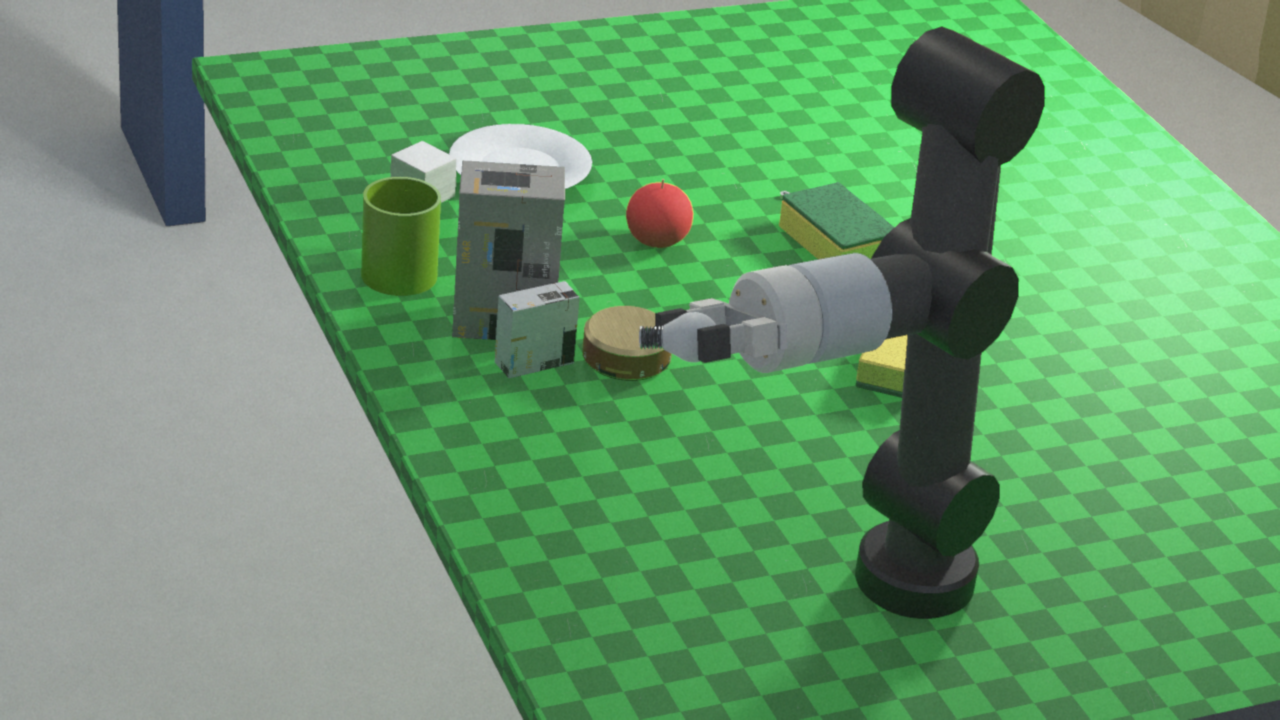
What is the direct line distance between the point at x=970, y=674 and the bulb at x=676, y=336, in m? A rough figure will do. Answer in JSON. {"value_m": 0.5}
What is the depth value of the can at x=620, y=344, in m? A rough figure will do. Answer in JSON. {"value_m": 2.4}
How far does the camera sit from the mug at x=400, y=236, in m? A rough figure will do. Answer in JSON. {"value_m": 2.5}
Give me the range from the camera to the bulb at x=676, y=336. In m, please. A rough figure will do. Answer in JSON. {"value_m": 1.8}
How far back from the lens is the box at x=536, y=329, in m? A rough figure will do. Answer in JSON. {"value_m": 2.4}
From where this photo was taken, how far away is the point at x=548, y=318, in m? A rough figure will do. Answer in JSON. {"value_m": 2.4}
Depth estimate for the point at x=1137, y=643, please. In m, please. A rough figure will do. Answer in JSON. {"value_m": 2.2}
